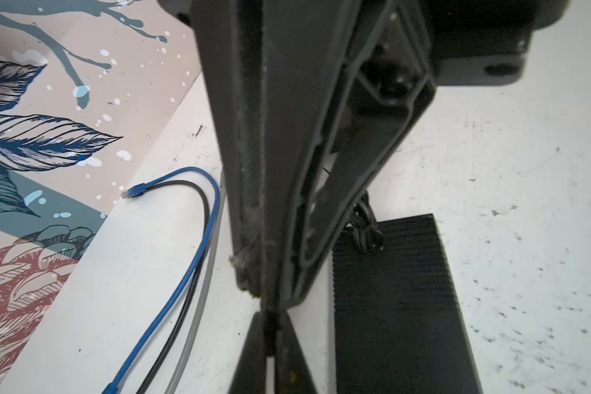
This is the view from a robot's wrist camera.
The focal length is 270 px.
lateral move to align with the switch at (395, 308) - right 7 cm
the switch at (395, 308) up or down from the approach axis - down
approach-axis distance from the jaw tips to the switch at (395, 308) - 4 cm
